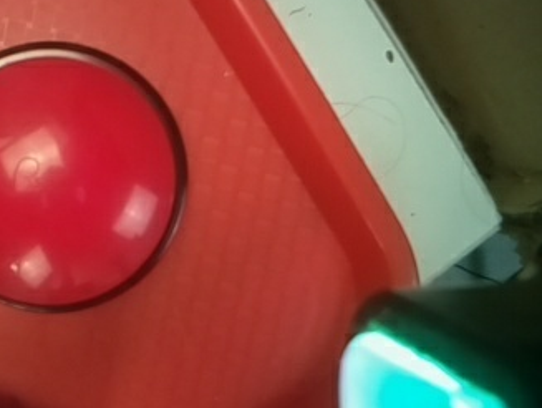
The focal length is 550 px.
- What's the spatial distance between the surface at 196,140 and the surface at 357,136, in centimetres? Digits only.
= 6.6
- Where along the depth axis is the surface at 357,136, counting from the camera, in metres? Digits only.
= 0.227
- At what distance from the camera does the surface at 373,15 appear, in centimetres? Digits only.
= 22.8
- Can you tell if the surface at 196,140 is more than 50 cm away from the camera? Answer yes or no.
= no
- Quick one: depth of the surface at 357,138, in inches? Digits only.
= 8.9
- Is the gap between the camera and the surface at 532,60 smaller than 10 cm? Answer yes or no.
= no
